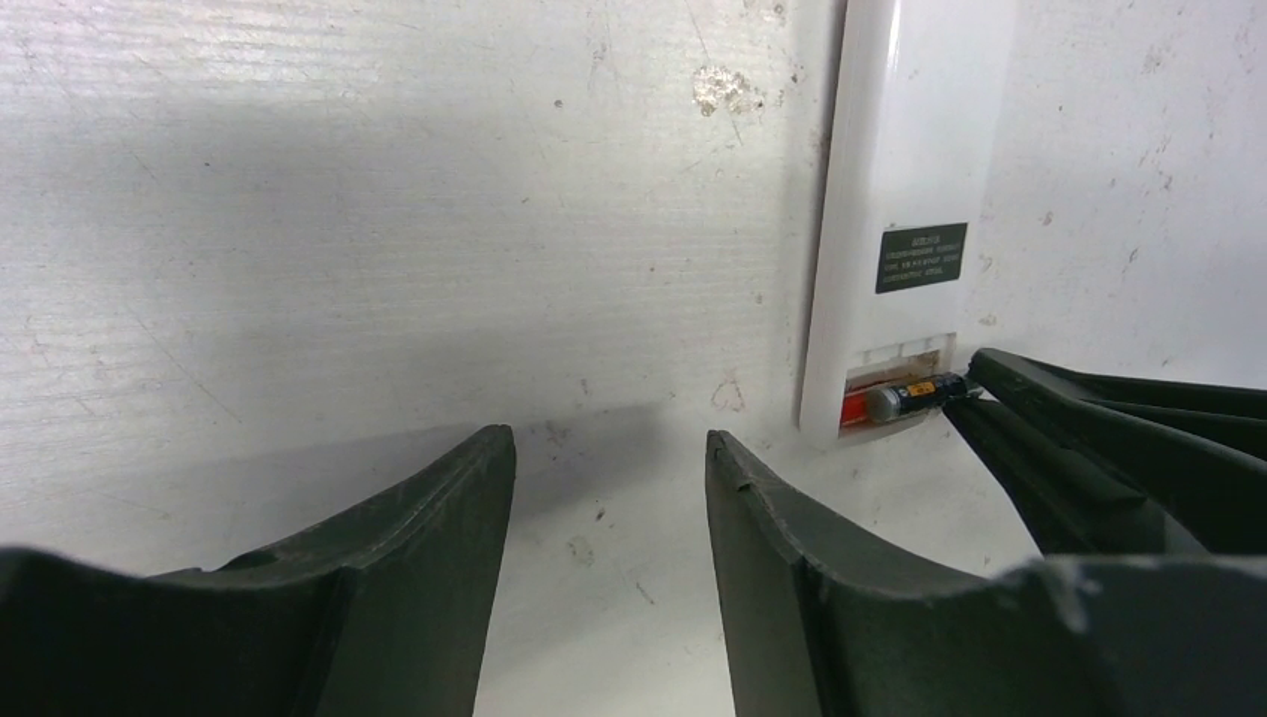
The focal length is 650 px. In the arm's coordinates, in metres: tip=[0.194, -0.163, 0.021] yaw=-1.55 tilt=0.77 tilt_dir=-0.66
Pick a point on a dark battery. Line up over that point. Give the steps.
Dark battery: at (900, 399)
Spot straight below the gripper: (579, 418)
Gap right in the picture ~ 0.093 m
Gap up in the picture ~ -0.005 m (measured in the arm's xy plane; from this camera angle, the point appears above the landing spot)
Picture right, in the arm's axes = (cos(yaw), sin(yaw)) = (cos(-1.55), sin(-1.55)) = (0.021, -1.000)
Picture up, in the arm's axes = (-sin(yaw), cos(yaw)) = (1.000, 0.021)
Move = gap right * picture right + gap up * picture up = 0.093 * (0.021, -1.000) + (-0.005) * (1.000, 0.021) = (-0.003, -0.093) m
New position = tip + move = (0.194, -0.163) + (-0.003, -0.093) = (0.191, -0.256) m
Distance to move = sqrt((-0.003)**2 + (-0.093)**2) = 0.093 m
Lined up before moving (within 0.02 m)? 0.093 >= 0.02, so no
